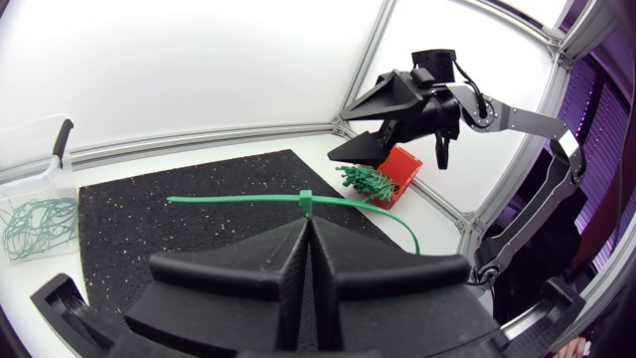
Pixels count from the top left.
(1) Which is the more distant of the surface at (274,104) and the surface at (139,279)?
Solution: surface at (274,104)
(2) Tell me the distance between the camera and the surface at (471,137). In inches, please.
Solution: 25.2
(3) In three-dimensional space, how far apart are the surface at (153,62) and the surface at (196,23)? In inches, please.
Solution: 5.2
